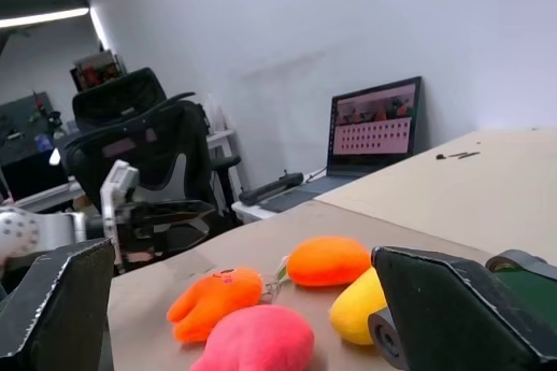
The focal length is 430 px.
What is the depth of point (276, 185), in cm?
120.9
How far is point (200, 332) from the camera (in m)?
0.42
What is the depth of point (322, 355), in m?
0.35
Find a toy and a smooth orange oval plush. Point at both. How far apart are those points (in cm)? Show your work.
Toy: pixel (224, 293), depth ≈ 43.5 cm
Smooth orange oval plush: pixel (326, 260), depth ≈ 43.8 cm
Offset across the image ≈ 11.0 cm
Depth offset = 43.8 − 43.5 = 0.3 cm
Distance = √(offset across the image² + depth offset²) = √(11.0² + 0.3²) = 11.0 cm
